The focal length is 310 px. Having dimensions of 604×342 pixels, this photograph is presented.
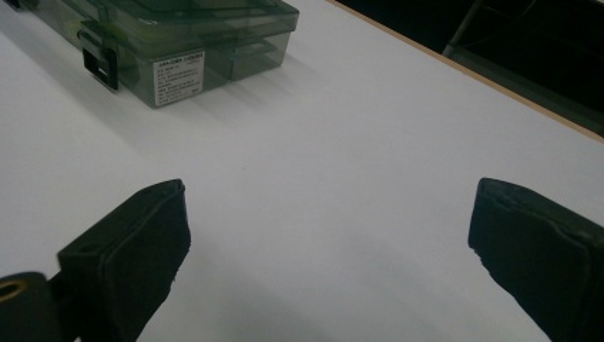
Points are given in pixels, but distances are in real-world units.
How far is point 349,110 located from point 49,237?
0.666 ft

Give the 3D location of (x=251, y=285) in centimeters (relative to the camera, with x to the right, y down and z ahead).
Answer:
(-2.1, 4.8, 12.8)

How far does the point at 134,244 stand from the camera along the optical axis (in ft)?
0.204

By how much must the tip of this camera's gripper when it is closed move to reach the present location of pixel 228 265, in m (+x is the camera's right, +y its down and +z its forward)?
(-0.040, 0.034, 0.019)

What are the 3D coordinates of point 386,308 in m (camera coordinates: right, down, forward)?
(0.038, 0.062, 0.138)

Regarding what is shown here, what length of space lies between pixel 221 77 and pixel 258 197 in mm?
102

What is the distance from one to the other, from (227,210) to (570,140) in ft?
1.245

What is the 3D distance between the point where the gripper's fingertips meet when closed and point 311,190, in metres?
0.064

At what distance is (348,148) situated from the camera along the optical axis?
0.213 m

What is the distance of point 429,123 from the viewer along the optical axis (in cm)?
27.2

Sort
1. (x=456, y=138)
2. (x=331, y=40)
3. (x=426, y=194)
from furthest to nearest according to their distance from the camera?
(x=331, y=40), (x=456, y=138), (x=426, y=194)

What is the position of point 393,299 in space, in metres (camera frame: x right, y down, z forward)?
(0.042, 0.059, 0.142)

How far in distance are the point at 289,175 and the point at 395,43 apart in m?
0.302

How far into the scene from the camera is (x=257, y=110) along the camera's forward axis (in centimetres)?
21.6

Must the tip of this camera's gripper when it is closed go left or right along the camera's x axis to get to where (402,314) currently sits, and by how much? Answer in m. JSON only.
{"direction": "right", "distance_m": 0.036}

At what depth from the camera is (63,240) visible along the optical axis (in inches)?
4.74

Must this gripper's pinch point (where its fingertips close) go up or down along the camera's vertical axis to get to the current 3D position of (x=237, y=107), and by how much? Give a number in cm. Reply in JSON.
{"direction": "up", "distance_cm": 5.0}

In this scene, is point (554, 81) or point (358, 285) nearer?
point (358, 285)

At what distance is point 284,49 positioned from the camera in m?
0.257

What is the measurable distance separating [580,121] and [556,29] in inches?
17.25

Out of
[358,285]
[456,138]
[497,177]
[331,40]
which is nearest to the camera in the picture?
[358,285]

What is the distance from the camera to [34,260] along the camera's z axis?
11.3cm

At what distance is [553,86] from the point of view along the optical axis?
1.494m

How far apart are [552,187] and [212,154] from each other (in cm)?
27.0

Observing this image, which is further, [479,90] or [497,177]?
[479,90]

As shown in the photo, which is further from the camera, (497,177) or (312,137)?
(497,177)

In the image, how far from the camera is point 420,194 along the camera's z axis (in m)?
0.200
